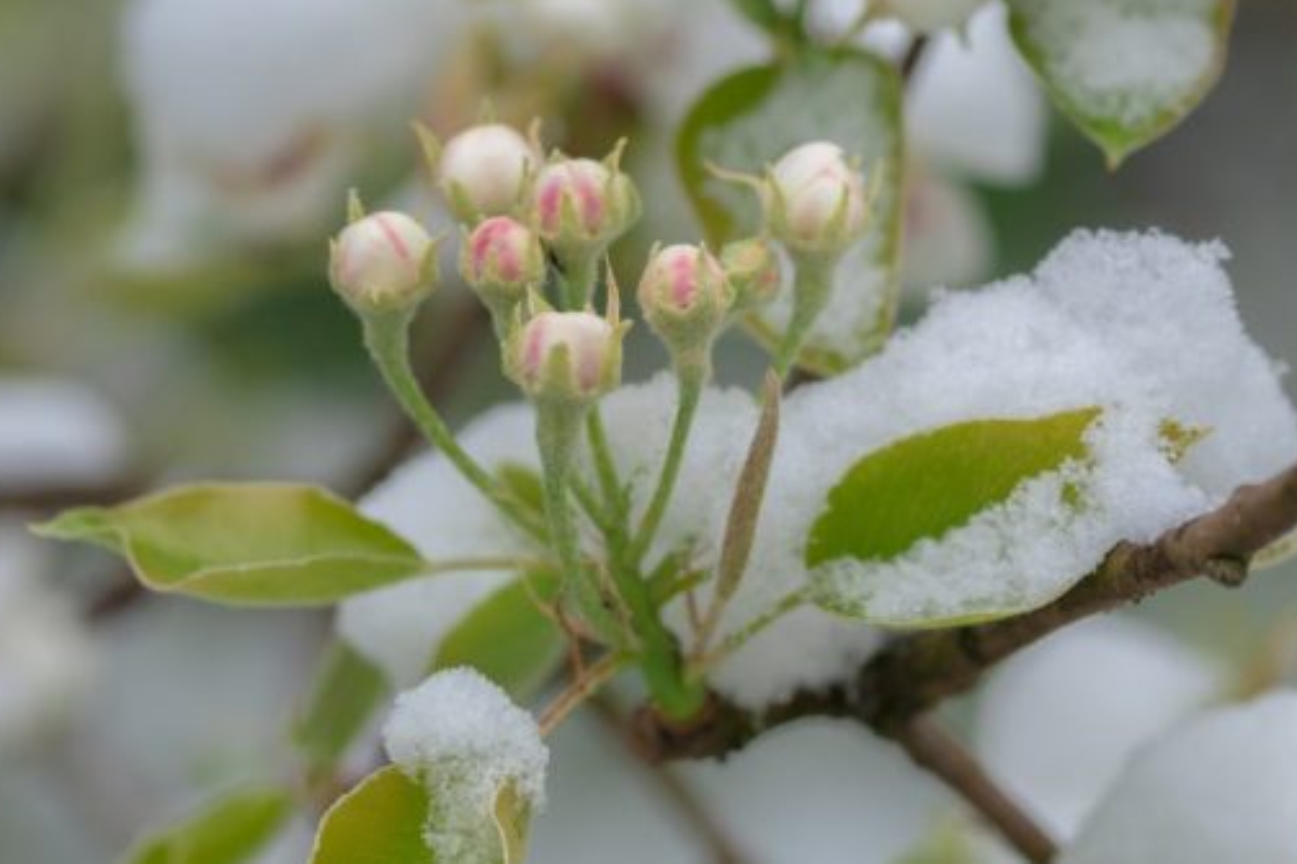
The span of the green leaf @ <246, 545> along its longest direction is 4 cm.
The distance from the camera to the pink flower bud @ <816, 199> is 39 cm.
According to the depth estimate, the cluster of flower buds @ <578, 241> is 38 cm from the camera.
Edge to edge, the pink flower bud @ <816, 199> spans 1 cm.
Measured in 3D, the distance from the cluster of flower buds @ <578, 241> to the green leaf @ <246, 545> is 5 cm.
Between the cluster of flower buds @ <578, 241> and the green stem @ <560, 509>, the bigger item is the cluster of flower buds.
